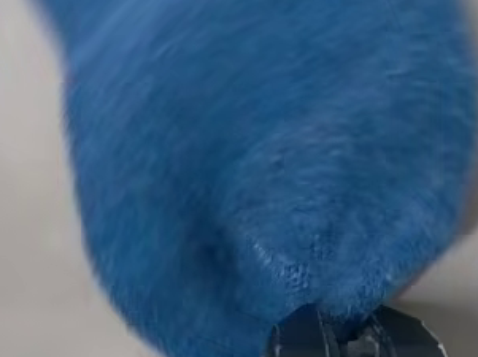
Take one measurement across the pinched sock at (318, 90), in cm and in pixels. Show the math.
True size ≈ 7.1 cm
Edges: (70, 147), (473, 56)
Size in pixels = √((473 - 70)² + (147 - 56)²) = 413 px
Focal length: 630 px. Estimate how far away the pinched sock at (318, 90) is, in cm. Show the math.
Depth = focal length · true size / size in pixels = 630 · 7.1 / 413 = 10.8 cm
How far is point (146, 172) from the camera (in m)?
0.11
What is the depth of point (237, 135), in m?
0.10
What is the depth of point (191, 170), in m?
0.10
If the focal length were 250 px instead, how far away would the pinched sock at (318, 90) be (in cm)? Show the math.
Depth = focal length · true size / size in pixels = 250 · 7.1 / 413 = 4.3 cm
